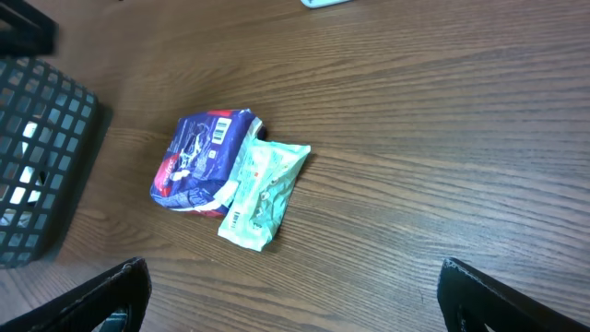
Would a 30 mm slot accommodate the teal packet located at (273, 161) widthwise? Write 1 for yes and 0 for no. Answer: 0
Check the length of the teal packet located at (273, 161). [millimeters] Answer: 119
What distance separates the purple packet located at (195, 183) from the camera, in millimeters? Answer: 345
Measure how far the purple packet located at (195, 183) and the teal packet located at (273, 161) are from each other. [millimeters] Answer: 94
